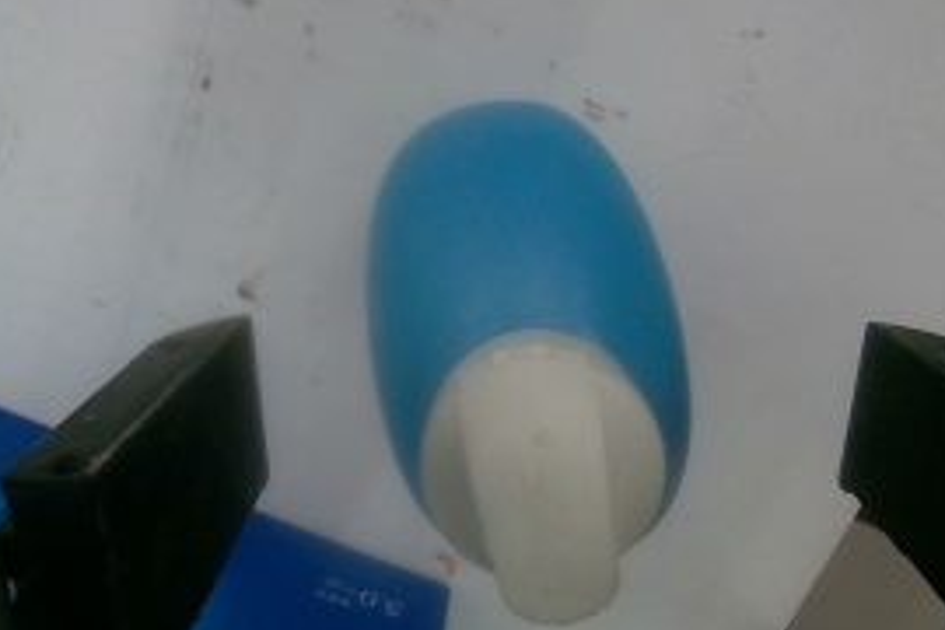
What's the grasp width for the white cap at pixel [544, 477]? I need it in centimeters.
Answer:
Roughly 3.2 cm
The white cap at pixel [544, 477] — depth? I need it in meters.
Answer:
Roughly 0.092 m
